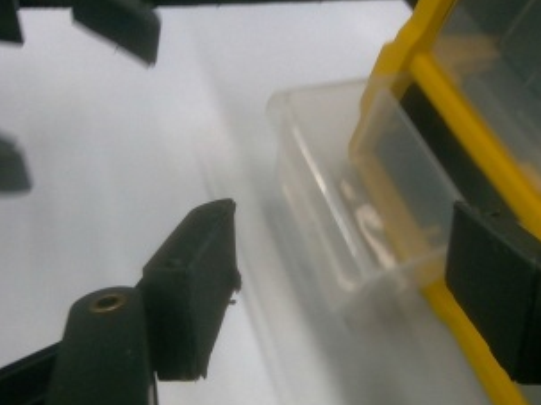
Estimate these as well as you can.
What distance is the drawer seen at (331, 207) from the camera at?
18.4 centimetres
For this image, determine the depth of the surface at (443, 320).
26.7 centimetres
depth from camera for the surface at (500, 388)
22.3 centimetres
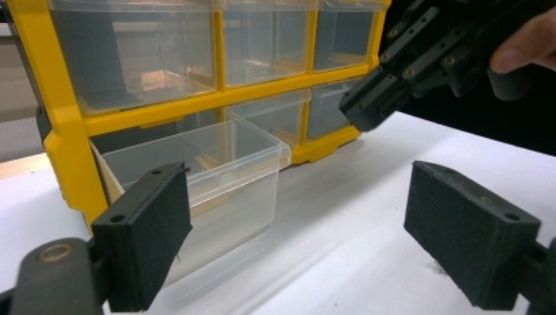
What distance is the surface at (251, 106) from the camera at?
30.3 centimetres
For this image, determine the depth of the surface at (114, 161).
21.2 centimetres
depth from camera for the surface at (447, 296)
23.8 centimetres
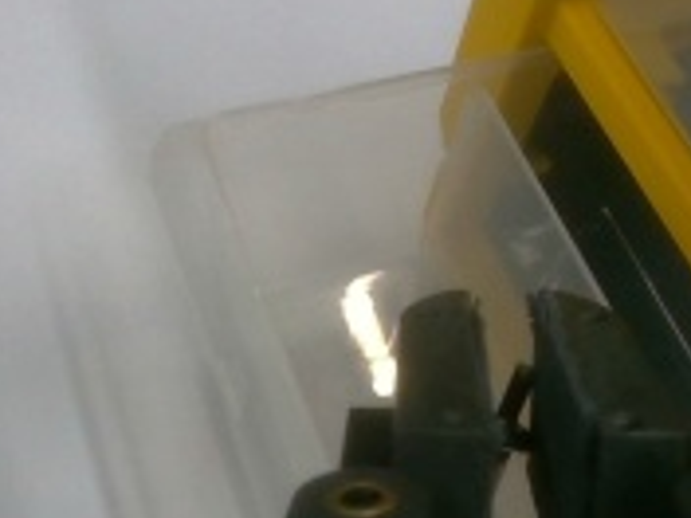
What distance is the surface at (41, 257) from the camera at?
28.4 centimetres
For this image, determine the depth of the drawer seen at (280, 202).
21.7 centimetres
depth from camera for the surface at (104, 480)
24.7 centimetres
